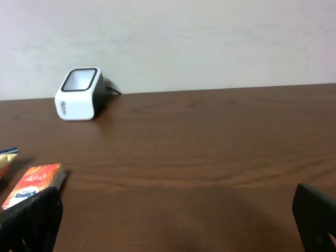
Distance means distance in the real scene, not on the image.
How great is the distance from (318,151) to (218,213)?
0.656ft

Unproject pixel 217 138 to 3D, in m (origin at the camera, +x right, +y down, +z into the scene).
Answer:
(0.089, 0.022, 0.401)

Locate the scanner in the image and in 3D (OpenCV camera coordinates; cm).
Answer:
[78,94], at (-19.0, -6.8, 48.5)

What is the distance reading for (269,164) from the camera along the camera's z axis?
331 mm

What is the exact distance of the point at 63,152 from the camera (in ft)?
1.35

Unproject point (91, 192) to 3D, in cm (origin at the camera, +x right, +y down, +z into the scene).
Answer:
(-10.7, 9.4, 32.4)

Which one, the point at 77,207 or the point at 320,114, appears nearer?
the point at 77,207

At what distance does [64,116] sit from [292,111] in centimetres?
48.5

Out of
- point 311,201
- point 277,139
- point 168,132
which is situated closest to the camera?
point 311,201

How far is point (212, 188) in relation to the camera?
0.31 metres

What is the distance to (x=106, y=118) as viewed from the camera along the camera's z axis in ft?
1.67

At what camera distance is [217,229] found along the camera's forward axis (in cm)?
25.4

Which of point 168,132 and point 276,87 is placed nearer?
point 168,132

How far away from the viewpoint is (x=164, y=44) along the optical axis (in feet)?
1.78

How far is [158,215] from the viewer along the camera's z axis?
27.9 centimetres

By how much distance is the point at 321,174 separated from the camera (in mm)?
305

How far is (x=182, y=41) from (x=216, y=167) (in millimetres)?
330

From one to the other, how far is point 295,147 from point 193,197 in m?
0.19
